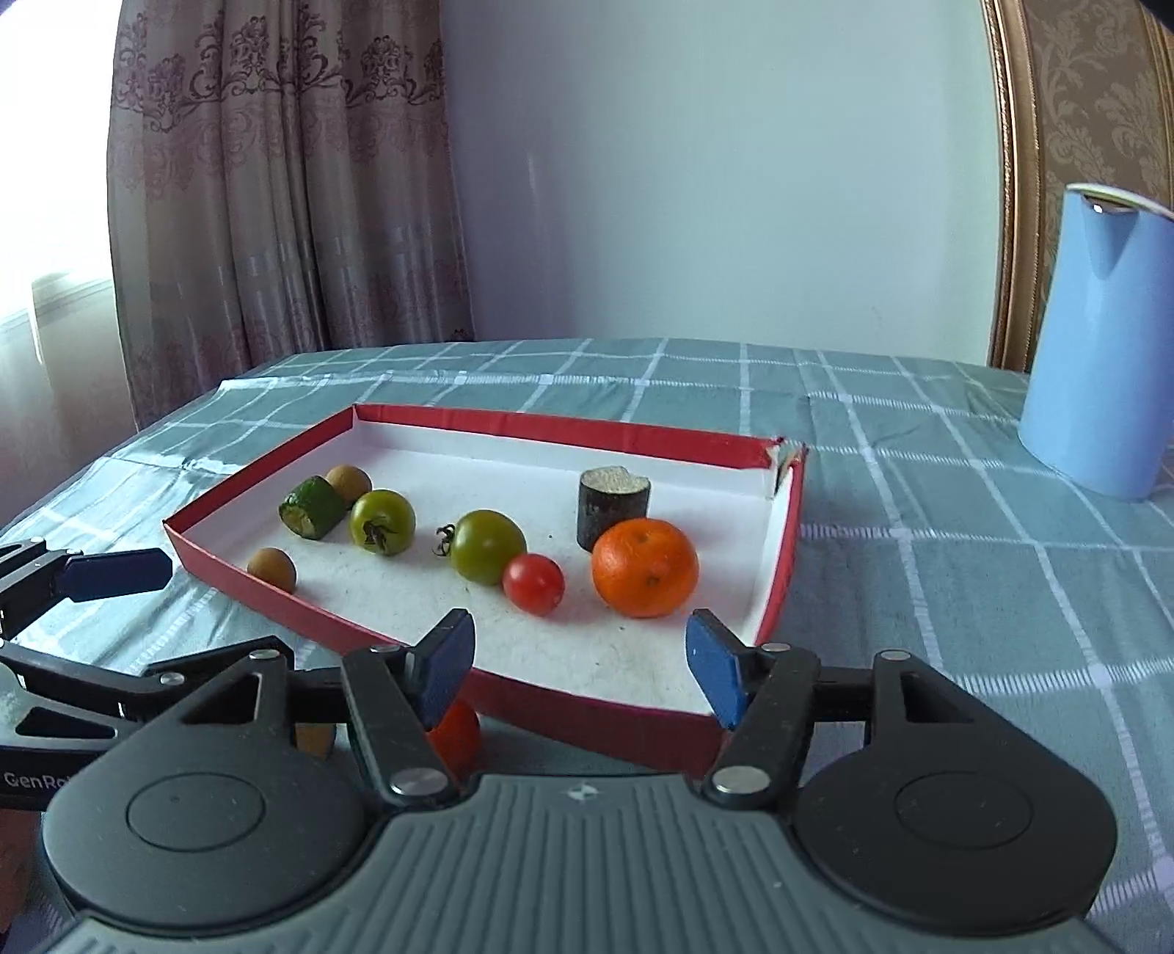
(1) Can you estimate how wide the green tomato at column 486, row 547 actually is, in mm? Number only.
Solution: 31
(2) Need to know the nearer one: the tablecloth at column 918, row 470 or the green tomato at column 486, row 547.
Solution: green tomato
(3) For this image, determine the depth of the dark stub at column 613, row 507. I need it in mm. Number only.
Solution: 257
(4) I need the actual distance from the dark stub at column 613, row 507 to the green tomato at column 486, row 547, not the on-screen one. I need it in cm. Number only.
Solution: 6.2
